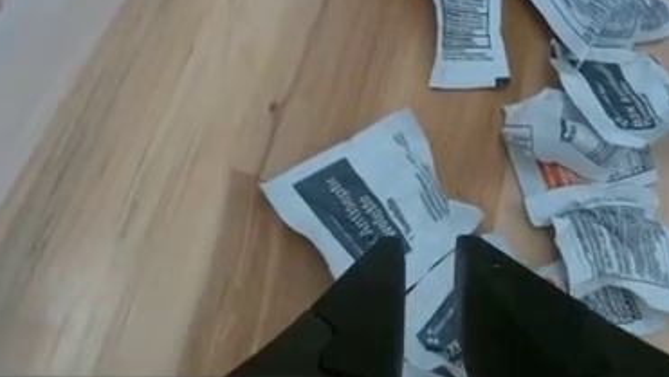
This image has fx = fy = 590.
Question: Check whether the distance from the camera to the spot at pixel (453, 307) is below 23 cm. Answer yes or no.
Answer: Yes

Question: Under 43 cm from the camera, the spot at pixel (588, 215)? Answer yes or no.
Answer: Yes

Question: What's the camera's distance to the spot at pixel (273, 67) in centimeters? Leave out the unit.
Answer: 18.7

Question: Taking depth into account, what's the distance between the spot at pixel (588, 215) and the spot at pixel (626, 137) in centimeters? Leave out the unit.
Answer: 2.8

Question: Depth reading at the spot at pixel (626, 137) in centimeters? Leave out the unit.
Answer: 18.1

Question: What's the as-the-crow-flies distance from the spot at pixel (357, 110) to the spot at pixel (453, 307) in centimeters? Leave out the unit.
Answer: 6.9

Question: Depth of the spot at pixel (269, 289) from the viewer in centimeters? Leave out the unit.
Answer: 16.7

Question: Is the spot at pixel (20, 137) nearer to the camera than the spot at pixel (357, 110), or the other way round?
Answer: spot at pixel (20, 137)

